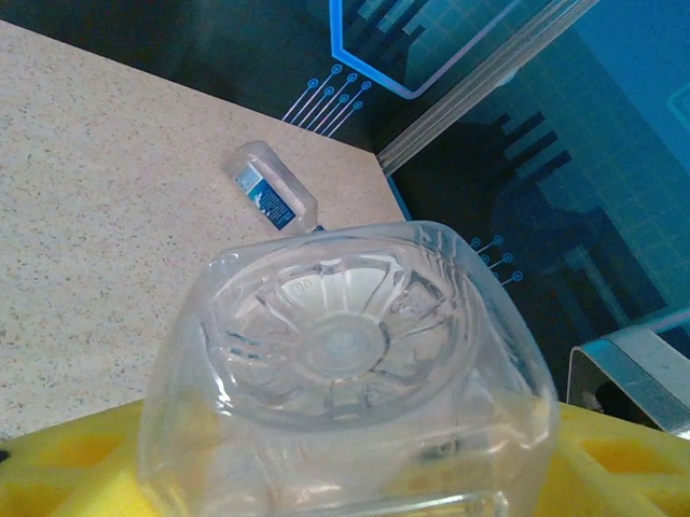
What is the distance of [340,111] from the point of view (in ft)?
2.44

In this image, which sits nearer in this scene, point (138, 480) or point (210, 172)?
point (138, 480)

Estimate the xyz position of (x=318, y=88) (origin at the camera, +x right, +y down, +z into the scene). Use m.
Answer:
(-0.042, -0.273, 0.676)

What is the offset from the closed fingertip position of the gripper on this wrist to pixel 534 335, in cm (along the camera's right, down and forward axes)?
(31.9, 9.7, 61.4)

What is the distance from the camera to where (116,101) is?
48.1 cm

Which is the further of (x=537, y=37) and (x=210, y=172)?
(x=537, y=37)

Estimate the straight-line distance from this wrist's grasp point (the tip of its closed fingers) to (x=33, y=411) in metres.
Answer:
0.30

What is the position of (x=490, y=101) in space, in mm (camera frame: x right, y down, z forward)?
(268, -289, 772)

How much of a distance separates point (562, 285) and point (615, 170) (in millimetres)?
194

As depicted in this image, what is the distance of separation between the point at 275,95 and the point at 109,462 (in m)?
0.66

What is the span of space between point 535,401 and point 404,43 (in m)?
0.69

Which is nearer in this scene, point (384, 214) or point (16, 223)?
point (16, 223)

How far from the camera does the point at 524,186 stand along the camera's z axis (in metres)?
0.73

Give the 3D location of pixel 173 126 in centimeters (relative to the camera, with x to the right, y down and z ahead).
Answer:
(-21.6, -16.5, 52.4)

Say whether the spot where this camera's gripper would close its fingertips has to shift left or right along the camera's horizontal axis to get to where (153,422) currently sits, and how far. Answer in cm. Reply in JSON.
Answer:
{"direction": "left", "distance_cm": 3.5}

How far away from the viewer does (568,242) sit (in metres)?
0.68

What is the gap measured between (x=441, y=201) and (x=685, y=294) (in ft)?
1.36

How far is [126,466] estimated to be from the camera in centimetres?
6.0

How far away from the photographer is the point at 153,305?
15.22 inches

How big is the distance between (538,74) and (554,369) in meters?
0.50

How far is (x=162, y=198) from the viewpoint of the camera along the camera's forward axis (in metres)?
0.46

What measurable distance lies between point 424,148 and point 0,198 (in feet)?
2.33

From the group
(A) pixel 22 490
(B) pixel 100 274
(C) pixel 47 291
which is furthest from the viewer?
(B) pixel 100 274

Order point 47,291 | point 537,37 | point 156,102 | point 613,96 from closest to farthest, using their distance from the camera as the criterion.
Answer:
point 47,291
point 156,102
point 613,96
point 537,37

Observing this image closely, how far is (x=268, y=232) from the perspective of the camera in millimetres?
545

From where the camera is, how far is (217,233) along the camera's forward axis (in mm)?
484

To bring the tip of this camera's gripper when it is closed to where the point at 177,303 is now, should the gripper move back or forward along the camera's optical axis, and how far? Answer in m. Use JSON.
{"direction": "forward", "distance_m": 0.311}
